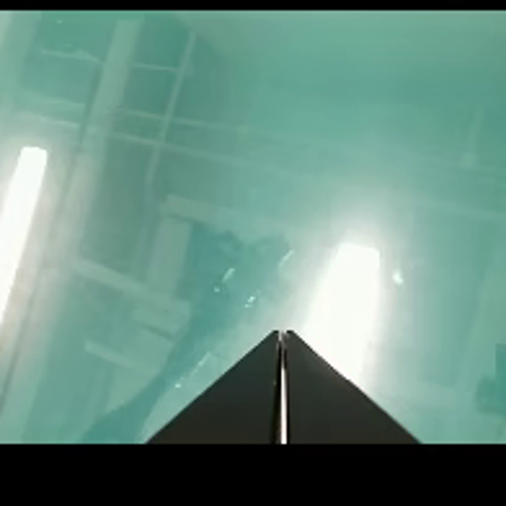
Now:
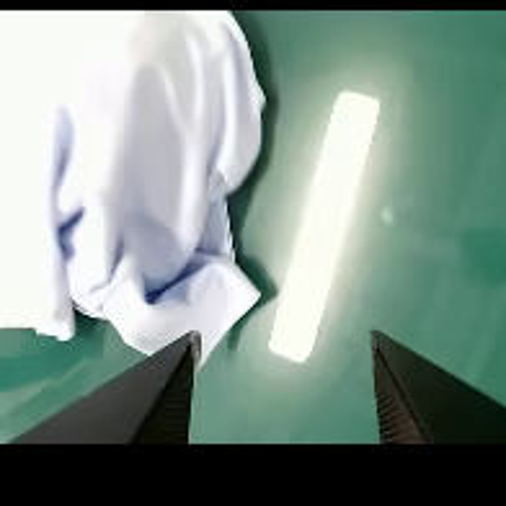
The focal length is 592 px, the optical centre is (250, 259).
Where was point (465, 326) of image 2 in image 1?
[470, 364]
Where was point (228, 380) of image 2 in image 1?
hidden
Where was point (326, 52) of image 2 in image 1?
[345, 150]
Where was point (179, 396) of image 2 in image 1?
on the gripper
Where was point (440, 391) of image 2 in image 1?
on the gripper
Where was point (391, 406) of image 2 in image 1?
on the gripper
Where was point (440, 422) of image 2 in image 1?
on the gripper
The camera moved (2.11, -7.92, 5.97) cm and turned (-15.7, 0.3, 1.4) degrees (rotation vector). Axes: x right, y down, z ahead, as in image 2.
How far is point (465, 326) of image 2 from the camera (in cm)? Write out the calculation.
Same point in image 1: (470, 364)
Lens distortion: small
With the camera's turn undone = (470, 364) rotated by (15.7, -0.3, -1.4) degrees = (465, 195)
Shift in y = 195 − 326 = -131 px
Pixels from centre = 195 − 259 = -64 px
Depth = (focal length × move down − pixels from centre × move ahead) / shift = (592 × (-7.92) − (-64) × 5.97) / (-131) = (-4688.64 − (-382.08)) / (-131) = -4306.56 / (-131) = 32.9 cm
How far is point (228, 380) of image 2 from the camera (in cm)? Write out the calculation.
Same point in image 1: hidden, so can't triangulate
Depth by eye ≈ 40.1 cm
